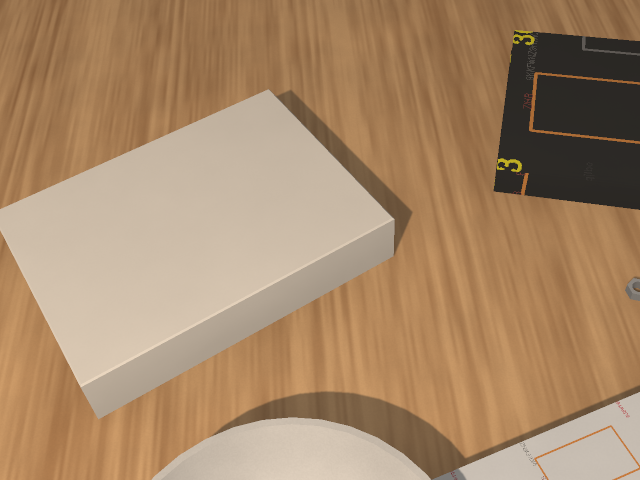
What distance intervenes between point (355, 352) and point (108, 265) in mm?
126

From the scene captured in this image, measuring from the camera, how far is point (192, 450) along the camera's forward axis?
31.9 cm

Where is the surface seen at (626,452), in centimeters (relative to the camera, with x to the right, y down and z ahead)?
(12.7, 8.8, 33.5)

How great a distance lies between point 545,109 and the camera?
465 millimetres

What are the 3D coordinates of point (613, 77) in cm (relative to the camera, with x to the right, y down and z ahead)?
(17.4, -9.6, 48.0)

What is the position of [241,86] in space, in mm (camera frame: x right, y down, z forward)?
(-50, -98, 518)

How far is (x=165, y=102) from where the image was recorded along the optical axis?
51.2 centimetres

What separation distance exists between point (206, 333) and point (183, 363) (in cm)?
1.9

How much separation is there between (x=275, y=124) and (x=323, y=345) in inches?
5.16

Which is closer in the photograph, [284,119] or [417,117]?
[284,119]

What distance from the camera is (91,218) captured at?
0.409 meters

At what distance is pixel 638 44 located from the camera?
1.634 ft

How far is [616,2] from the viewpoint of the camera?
0.554 metres

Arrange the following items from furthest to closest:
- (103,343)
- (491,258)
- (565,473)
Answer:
(491,258), (103,343), (565,473)

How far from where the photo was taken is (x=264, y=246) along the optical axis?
391 mm

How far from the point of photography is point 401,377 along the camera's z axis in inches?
14.81

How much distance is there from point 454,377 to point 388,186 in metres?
0.126

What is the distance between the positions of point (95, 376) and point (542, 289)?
21.8 cm

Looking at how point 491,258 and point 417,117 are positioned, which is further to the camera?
point 417,117

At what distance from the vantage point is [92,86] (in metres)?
0.526

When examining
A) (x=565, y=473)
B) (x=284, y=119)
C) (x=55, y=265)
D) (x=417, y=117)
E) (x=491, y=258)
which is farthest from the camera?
(x=417, y=117)

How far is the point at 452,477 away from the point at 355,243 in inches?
4.72

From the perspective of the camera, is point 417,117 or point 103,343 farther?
point 417,117
